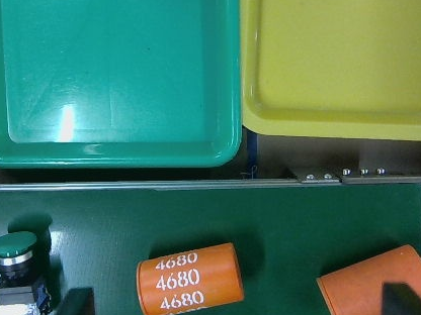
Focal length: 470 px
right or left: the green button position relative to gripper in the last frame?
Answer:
left
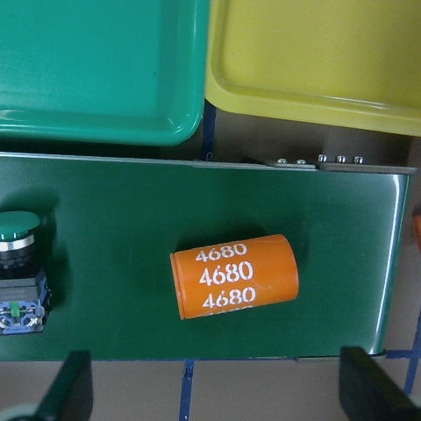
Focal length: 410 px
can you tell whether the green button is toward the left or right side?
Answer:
left
